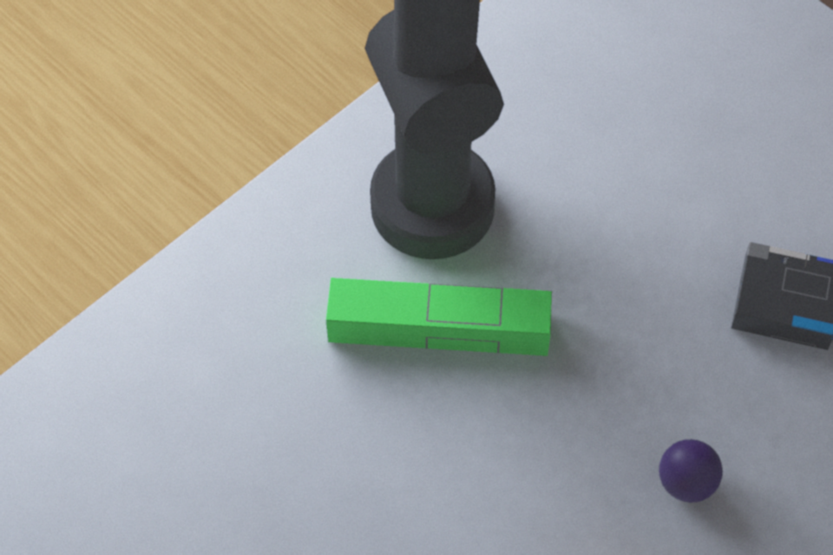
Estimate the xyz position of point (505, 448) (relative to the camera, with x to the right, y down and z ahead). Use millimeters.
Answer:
(72, 140, 1378)

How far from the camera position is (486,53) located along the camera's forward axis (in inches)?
62.51

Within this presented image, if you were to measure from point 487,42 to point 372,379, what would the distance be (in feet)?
1.22

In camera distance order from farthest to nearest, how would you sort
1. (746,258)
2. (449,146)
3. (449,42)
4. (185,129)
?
(185,129) → (746,258) → (449,146) → (449,42)

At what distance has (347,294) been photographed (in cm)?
140.9

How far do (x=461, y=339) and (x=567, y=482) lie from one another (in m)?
0.15

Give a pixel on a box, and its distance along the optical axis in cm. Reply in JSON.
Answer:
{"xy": [439, 316], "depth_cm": 139.7}

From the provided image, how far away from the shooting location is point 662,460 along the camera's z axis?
133.5 centimetres

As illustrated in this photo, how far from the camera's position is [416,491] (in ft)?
4.46

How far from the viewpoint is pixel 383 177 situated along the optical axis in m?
1.47

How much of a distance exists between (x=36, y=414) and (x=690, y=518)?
0.54m

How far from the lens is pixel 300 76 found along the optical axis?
234.6 cm

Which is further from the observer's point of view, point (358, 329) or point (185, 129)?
point (185, 129)

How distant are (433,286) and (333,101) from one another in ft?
3.13

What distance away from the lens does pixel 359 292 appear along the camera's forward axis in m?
1.41

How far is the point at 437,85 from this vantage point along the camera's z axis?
128.0cm

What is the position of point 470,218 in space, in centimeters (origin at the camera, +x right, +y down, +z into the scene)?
(4.7, -5.1, 145.2)

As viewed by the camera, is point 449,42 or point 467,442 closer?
point 449,42
